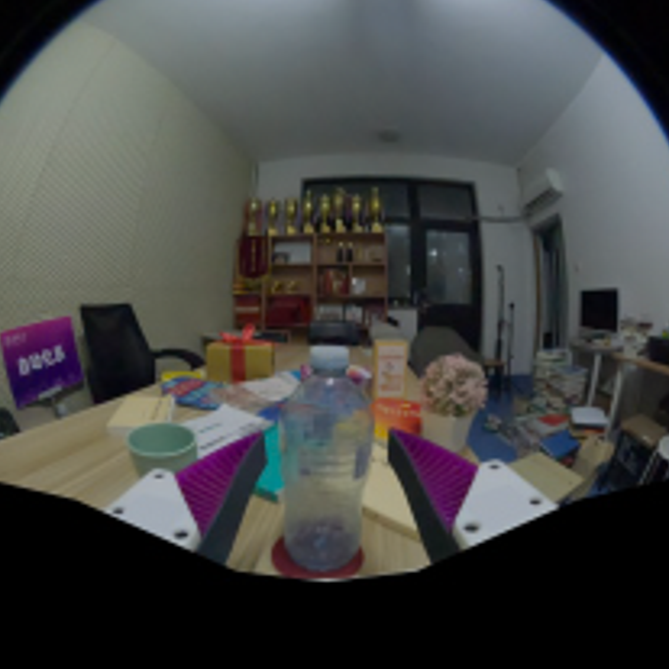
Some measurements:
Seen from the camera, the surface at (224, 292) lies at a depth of 3.23 m.
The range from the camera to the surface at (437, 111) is 2.15 m.
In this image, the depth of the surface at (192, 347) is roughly 2.66 m.
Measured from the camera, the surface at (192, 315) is 2.64 m away.
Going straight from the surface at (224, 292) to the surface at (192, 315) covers 0.68 m.
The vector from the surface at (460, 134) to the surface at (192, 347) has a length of 3.96 m.
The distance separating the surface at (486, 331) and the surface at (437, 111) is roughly 2.81 m.
